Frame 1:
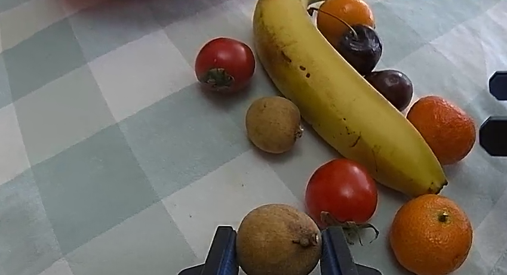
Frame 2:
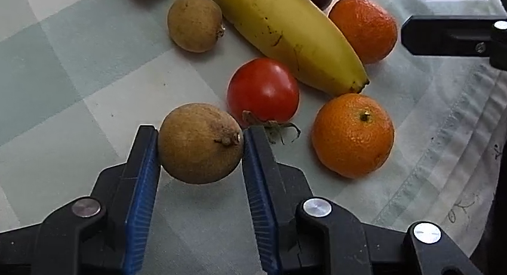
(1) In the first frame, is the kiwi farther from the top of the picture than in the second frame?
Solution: yes
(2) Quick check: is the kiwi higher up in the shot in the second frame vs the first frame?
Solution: yes
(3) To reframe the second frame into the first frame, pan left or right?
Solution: left
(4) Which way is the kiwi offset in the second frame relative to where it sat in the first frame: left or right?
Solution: left
